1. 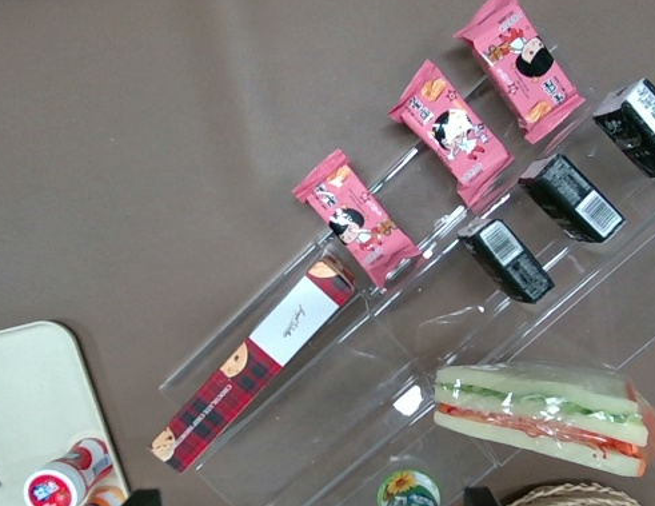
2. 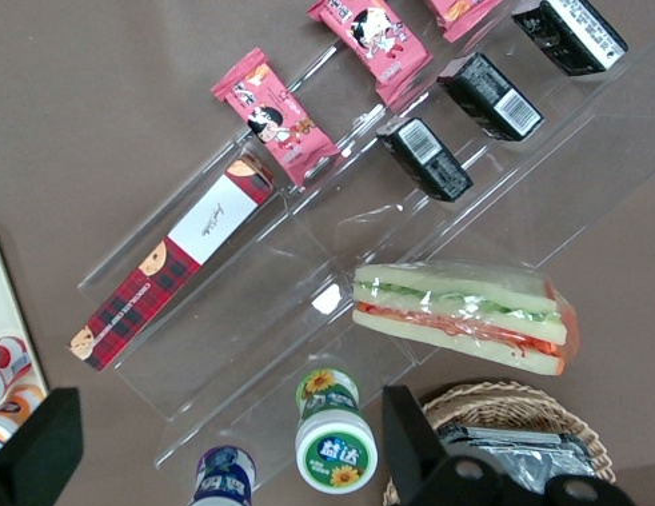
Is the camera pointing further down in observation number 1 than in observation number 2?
no
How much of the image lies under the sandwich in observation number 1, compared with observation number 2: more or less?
less
